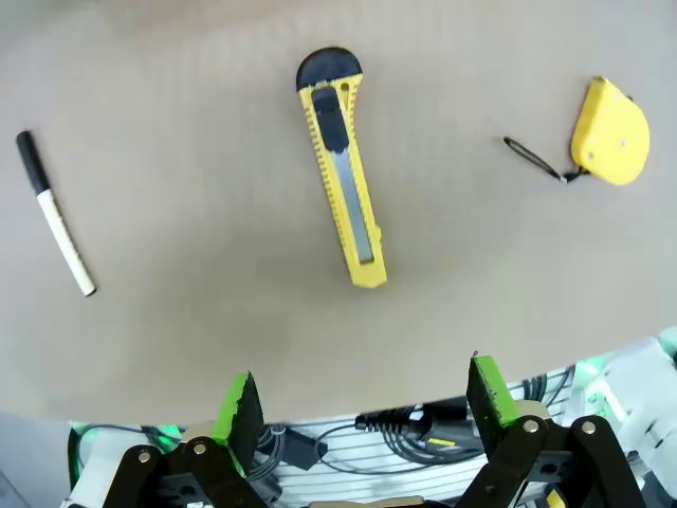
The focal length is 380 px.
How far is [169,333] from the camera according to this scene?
0.891 feet

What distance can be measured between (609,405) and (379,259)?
1.520 ft

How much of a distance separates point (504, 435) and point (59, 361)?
0.37 meters

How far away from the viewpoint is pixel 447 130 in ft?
0.71

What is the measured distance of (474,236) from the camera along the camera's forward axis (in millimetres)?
240

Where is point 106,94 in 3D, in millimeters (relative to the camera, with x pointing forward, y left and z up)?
(205, 152, 107)

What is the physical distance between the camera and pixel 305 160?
0.22 m

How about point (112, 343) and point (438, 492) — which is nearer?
point (112, 343)

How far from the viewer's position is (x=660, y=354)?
1.343ft

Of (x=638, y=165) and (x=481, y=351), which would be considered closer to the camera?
(x=638, y=165)

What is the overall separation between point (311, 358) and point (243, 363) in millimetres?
53

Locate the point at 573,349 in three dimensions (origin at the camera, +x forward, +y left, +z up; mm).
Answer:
(277, -203, -79)

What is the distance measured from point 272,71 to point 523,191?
0.17m

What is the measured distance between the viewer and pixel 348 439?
50.7cm

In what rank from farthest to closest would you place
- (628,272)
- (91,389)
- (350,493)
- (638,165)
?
(350,493)
(91,389)
(628,272)
(638,165)

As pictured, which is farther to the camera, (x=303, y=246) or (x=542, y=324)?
(x=542, y=324)

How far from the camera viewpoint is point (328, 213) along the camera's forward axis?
0.23 metres

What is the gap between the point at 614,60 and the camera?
189mm

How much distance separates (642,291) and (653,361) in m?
0.26

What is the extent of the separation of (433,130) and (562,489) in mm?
195

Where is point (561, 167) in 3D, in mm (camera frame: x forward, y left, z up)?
(220, -150, 60)

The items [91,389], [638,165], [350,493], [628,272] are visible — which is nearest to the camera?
[638,165]

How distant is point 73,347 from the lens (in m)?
0.28
